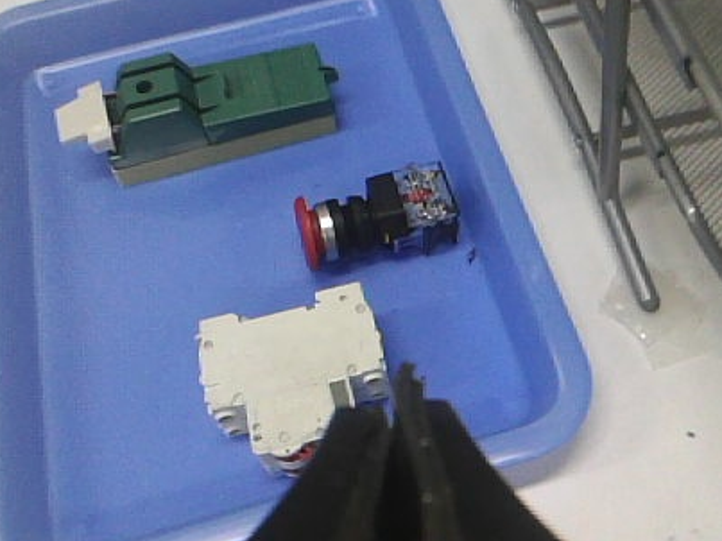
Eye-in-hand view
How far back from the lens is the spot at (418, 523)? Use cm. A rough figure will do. ~9cm.
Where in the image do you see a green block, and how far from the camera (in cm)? (219, 110), 45cm
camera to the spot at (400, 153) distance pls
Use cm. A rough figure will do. ~46cm.
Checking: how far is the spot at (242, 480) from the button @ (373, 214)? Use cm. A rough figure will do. ~13cm.
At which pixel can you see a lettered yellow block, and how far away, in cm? I can't tell, because I don't see any lettered yellow block.
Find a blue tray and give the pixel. (49, 498)
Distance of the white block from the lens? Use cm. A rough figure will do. ~37cm.
